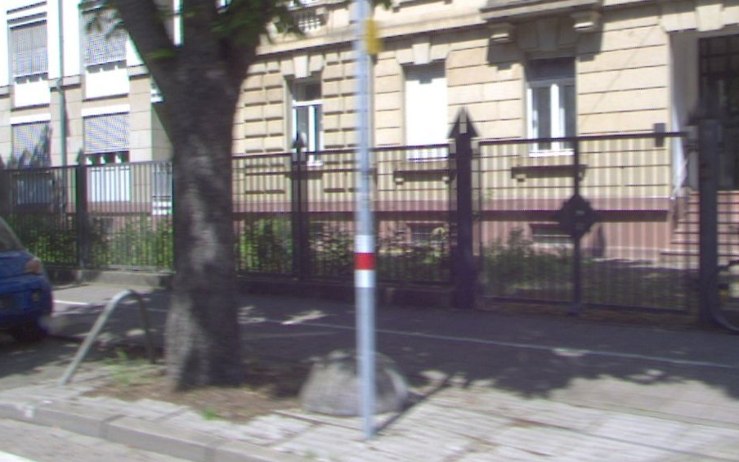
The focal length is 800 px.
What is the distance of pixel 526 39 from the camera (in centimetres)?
1551

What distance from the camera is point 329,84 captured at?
18.4 meters

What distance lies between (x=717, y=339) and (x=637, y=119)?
24.7ft

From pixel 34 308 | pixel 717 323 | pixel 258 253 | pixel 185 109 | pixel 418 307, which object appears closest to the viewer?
pixel 185 109

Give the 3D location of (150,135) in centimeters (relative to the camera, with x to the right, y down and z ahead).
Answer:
(-594, -253, 2272)

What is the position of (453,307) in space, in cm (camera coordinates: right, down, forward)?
(104, 89, 974)

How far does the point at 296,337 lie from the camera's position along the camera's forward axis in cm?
847

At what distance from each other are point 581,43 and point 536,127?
197 centimetres

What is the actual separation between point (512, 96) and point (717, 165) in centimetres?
827

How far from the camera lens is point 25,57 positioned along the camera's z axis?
26.5 metres

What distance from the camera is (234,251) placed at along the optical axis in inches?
248

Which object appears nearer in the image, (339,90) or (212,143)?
(212,143)

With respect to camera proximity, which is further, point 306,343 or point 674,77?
point 674,77

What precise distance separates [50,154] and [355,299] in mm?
18130

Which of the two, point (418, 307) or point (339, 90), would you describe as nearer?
point (418, 307)

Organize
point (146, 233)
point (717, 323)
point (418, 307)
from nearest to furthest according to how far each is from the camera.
1. point (717, 323)
2. point (418, 307)
3. point (146, 233)

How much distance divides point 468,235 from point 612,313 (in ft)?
6.36

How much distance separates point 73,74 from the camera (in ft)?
81.1

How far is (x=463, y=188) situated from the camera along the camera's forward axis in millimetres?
9649

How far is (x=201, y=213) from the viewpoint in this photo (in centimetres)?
617

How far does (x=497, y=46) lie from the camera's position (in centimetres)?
1593

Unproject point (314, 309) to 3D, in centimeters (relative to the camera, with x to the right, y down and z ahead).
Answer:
(-66, 94, 1017)

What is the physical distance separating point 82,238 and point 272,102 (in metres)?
6.49
